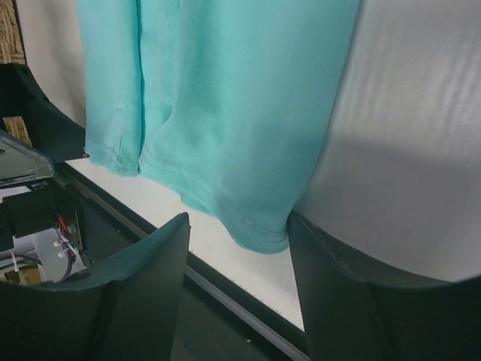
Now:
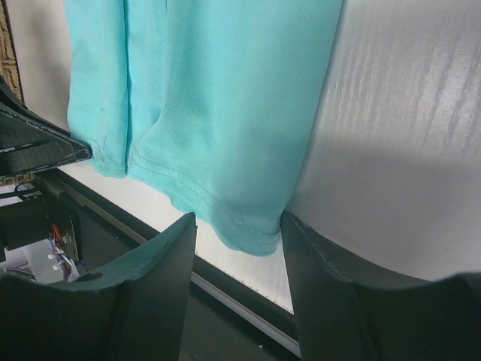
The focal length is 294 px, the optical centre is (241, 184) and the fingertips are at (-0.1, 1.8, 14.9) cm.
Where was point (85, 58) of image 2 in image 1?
[98, 57]
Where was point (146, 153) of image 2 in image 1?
[157, 150]
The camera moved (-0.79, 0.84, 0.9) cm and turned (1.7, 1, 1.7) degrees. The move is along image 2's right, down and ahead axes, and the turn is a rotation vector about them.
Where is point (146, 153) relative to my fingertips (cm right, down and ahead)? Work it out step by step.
Same point in image 1: (157, 150)
Lens distortion: small
With the camera's turn undone = (157, 150) rotated by (-1.7, -1, -1.7) degrees = (151, 161)
Parallax in y = 161 − 153 = 8 px, too small to triangulate
Estimated depth ≈ 18.7 cm
Right of the camera = (x − centre x) × depth / focal length = (146 − 241) × 18.7 / 294 = -6.0 cm
Down from the camera = (y − centre y) × depth / focal length = (153 − 184) × 18.7 / 294 = -2.0 cm
Offset = (right, down, depth) − fingertips = (-6.0, -2.0, 18.7) − (-0.1, 1.8, 14.9) = (-5.9, -3.8, 3.8) cm
Between the fingers? no
